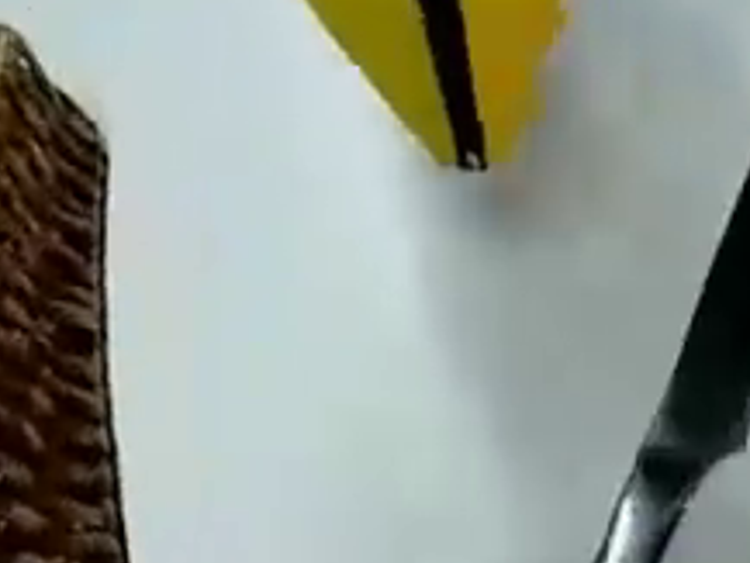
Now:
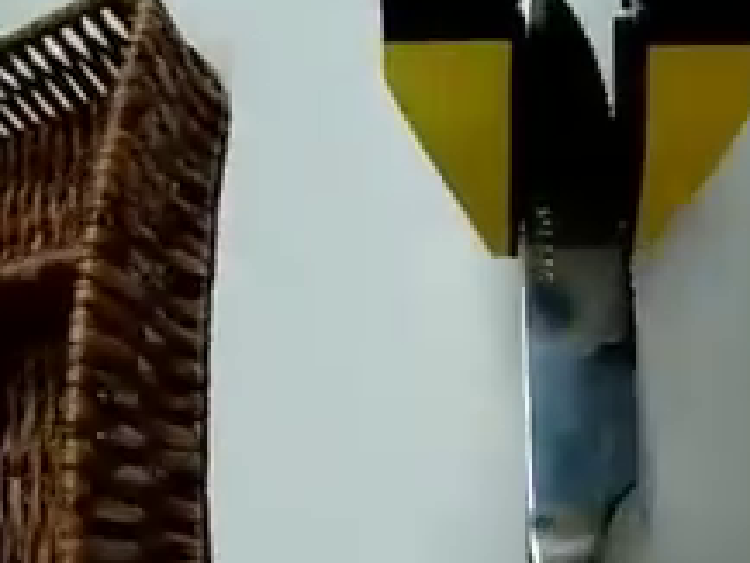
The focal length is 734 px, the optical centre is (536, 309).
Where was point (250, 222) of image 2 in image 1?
[141, 264]
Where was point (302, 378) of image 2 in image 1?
[222, 424]
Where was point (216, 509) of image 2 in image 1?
out of view
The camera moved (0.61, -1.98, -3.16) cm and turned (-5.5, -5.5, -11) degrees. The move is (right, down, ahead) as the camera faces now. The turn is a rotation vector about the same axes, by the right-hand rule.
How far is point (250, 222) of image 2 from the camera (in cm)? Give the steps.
Same point in image 1: (141, 264)
Lens distortion: too large to triangulate
Estimated depth ≈ 20.9 cm
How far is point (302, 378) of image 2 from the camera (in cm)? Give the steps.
Same point in image 1: (222, 424)
Lens distortion: too large to triangulate
Estimated depth ≈ 18.8 cm
